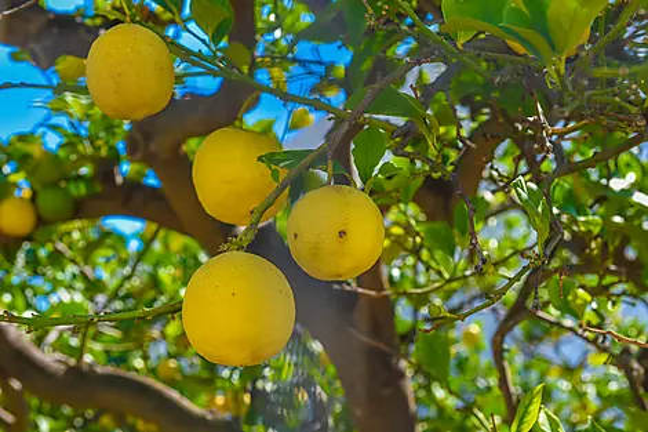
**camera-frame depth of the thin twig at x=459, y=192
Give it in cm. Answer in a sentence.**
Seen from the camera, the thin twig at x=459, y=192 lies at a depth of 86.1 centimetres.

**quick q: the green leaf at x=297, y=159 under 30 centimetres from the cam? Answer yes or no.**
No.

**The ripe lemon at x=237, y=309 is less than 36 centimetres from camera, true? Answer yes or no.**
No.

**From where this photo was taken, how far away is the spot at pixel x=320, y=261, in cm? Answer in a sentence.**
Looking through the camera, the spot at pixel x=320, y=261 is about 78.6 centimetres away.

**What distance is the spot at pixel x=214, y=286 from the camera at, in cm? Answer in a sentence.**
In camera coordinates, the spot at pixel x=214, y=286 has a depth of 74.9 centimetres.

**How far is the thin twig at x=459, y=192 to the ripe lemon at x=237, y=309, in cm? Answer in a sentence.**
The Euclidean distance from the thin twig at x=459, y=192 to the ripe lemon at x=237, y=309 measures 20.3 centimetres.

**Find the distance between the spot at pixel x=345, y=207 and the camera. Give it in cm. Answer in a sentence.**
The range from the camera to the spot at pixel x=345, y=207 is 77.7 centimetres.

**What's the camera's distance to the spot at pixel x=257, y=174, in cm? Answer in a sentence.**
As far as I can tell, the spot at pixel x=257, y=174 is 88.3 centimetres from the camera.

